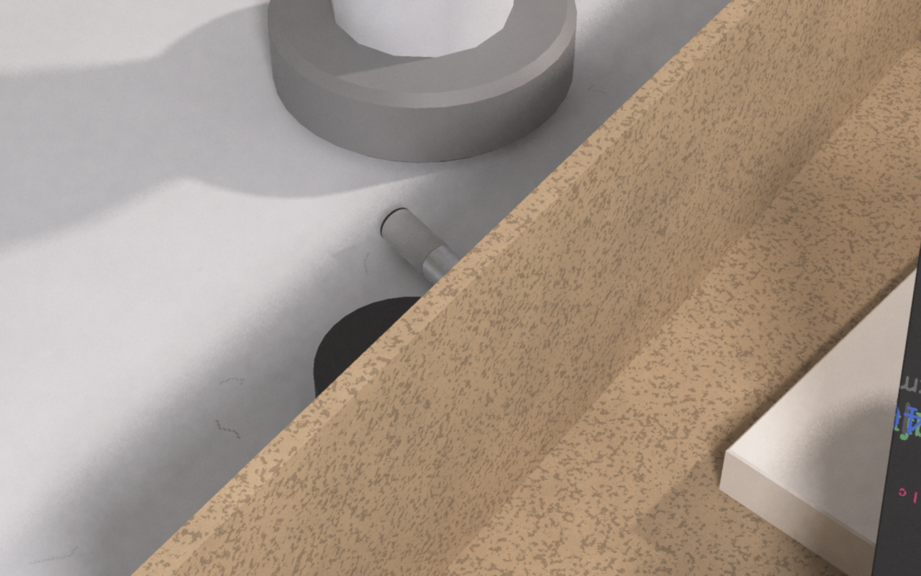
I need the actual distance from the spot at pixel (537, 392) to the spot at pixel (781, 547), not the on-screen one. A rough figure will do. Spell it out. four inches
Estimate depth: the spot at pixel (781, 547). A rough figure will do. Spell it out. twenty-one inches
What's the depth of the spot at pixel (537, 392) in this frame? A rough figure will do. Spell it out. twenty-one inches
